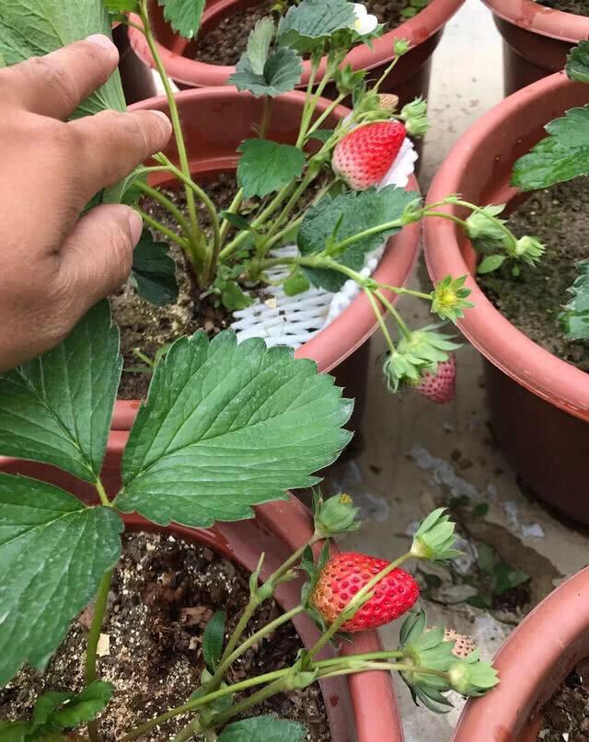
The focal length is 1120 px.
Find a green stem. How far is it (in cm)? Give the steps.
Position in the image: (354, 605)
Edges: (307, 661), (407, 552)
Apparent span = √((407 − 307)² + (661 − 552)²) = 148 px
True span ≈ 5.3 cm
Distance = focal length × true span / apparent span = 1120 × 5.3 / 148 = 40.1 cm
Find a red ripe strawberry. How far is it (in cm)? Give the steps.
Position in the image: (355, 579)
Edges: (315, 586), (418, 597)
Apparent span = √((418 − 315)² + (597 − 586)²) = 104 px
True span ≈ 3.9 cm
Distance = focal length × true span / apparent span = 1120 × 3.9 / 104 = 42.0 cm
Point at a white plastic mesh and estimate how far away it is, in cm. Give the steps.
Position in the image: (314, 301)
Edges: (240, 341), (417, 155)
Apparent span = √((417 − 240)² + (341 − 155)²) = 257 px
True span ≈ 13.4 cm
Distance = focal length × true span / apparent span = 1120 × 13.4 / 257 = 58.4 cm
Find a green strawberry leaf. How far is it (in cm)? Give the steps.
Position in the image: (229, 431)
Edges: (117, 497), (332, 382)
Apparent span = √((332 − 117)² + (497 − 382)²) = 244 px
True span ≈ 8.9 cm
Distance = focal length × true span / apparent span = 1120 × 8.9 / 244 = 40.9 cm
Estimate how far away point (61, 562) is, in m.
0.374
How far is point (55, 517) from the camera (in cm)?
38.6
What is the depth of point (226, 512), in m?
0.389
